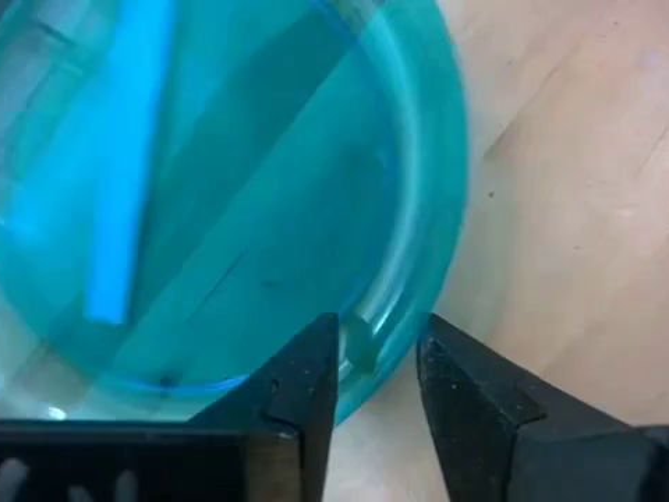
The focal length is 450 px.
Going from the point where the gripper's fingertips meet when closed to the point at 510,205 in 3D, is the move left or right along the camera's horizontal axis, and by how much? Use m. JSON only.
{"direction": "right", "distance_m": 0.033}

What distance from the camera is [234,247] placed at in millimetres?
131

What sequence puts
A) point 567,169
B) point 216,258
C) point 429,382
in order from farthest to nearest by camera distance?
point 216,258, point 567,169, point 429,382

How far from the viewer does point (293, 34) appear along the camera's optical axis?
0.415 feet

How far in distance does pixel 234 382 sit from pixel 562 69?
0.399ft

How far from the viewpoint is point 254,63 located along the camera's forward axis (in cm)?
12.9

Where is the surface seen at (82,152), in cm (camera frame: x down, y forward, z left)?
(-3.0, 14.0, 7.8)

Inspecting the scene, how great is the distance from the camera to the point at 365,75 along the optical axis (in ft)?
0.399

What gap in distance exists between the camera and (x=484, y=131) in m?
0.116

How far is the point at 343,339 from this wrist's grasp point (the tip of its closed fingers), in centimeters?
1.5

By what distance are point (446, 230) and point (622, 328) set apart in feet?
0.160

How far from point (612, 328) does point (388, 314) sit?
0.055 meters

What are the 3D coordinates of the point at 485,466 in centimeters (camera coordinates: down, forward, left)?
(3.3, 6.7, -2.3)

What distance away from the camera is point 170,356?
0.446 ft

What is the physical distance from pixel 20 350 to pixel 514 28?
0.581 feet

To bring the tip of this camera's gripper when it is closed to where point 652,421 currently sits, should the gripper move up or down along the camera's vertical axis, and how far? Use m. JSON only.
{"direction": "down", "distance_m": 0.022}

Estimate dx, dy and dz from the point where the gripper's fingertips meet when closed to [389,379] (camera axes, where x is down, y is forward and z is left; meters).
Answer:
(0.015, 0.014, -0.003)

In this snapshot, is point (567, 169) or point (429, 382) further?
point (567, 169)

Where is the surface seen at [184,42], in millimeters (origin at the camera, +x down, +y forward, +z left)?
(-61, 132, 44)

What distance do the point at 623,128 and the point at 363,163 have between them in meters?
0.065

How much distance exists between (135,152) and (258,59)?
1.82 inches

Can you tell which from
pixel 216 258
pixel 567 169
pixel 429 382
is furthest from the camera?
pixel 216 258

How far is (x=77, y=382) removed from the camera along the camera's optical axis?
14.2 cm

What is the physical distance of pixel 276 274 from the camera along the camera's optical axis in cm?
12.8

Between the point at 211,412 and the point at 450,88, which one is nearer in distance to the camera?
the point at 211,412

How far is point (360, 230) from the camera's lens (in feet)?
0.403

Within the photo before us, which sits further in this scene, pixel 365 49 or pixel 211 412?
pixel 365 49
